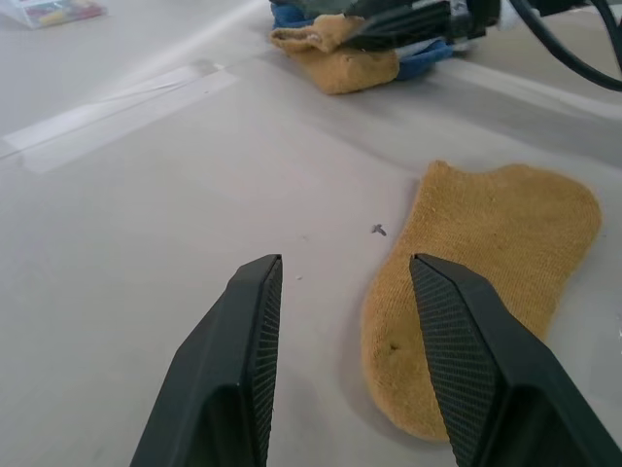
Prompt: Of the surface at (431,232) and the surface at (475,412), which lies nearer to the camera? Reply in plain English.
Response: Comparing the surface at (431,232) with the surface at (475,412), the nearer to the camera is the surface at (475,412).

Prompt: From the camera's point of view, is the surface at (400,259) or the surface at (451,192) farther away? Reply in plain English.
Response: Between the surface at (451,192) and the surface at (400,259), the more distant from the lens is the surface at (451,192).

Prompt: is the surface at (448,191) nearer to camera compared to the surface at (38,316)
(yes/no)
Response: no

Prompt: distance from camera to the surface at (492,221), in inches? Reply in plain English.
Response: The surface at (492,221) sits 7.6 in from the camera.

